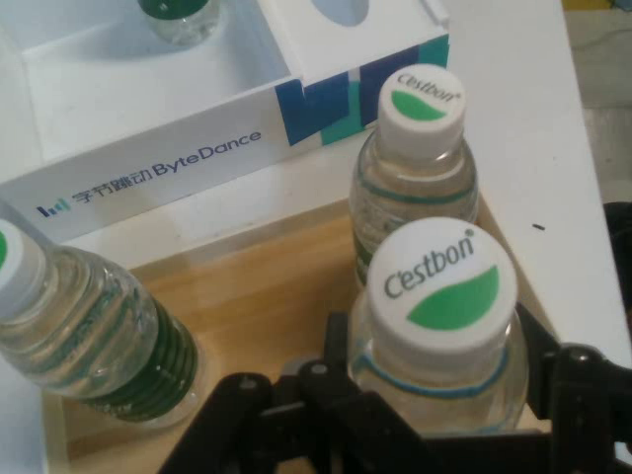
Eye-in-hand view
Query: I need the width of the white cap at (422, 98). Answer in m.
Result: Approximately 0.030 m.
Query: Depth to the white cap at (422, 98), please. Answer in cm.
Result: Approximately 21.8 cm.
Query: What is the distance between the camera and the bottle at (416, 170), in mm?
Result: Approximately 235 mm.
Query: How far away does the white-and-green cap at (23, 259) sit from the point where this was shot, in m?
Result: Approximately 0.207 m.
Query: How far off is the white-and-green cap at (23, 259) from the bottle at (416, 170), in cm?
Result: Approximately 14.7 cm.
